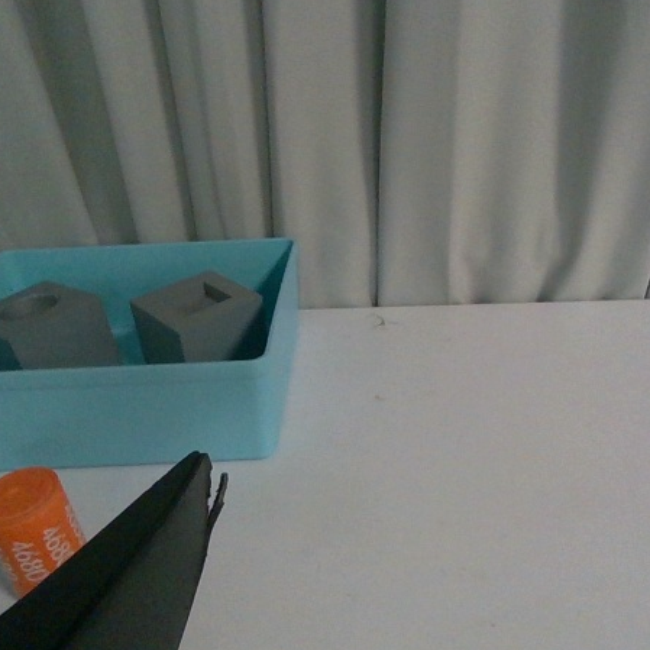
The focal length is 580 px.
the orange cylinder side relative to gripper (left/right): left
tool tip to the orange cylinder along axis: 14.9 cm
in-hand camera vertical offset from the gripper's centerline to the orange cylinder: down by 19.5 cm
